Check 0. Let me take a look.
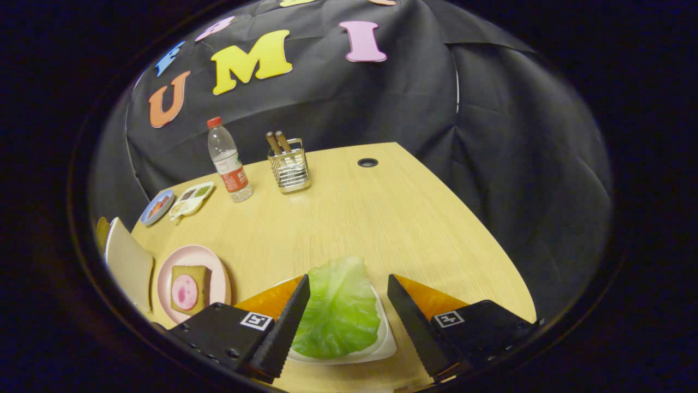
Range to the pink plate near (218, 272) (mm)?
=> ~183 mm.
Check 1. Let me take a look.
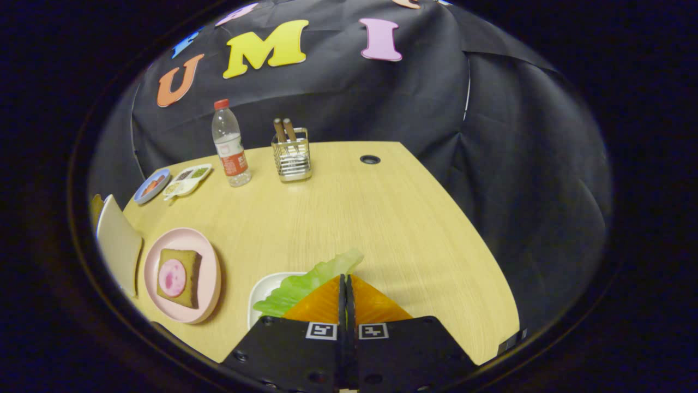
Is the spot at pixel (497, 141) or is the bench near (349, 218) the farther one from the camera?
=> The spot at pixel (497, 141).
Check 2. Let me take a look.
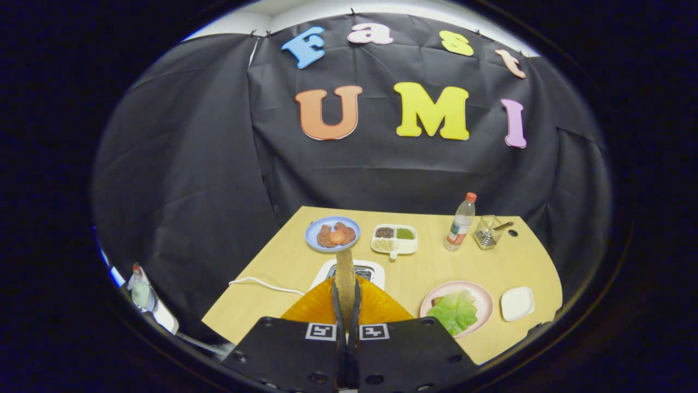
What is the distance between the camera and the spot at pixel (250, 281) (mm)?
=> ~415 mm.
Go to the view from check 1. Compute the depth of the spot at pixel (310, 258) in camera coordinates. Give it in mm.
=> ~226 mm.
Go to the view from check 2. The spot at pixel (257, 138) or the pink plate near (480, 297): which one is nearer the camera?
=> The pink plate near (480, 297).
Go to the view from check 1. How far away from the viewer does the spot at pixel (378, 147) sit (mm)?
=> ~589 mm.
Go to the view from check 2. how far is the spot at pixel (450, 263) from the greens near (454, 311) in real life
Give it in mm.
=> ~218 mm.
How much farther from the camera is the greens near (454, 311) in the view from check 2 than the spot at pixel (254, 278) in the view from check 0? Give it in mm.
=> 81 mm.
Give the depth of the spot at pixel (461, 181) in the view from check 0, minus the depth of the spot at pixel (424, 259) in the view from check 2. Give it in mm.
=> 187 mm.
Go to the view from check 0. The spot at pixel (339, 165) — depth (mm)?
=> ~487 mm.
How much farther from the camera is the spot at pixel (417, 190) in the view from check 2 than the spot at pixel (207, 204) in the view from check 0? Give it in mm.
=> 470 mm.
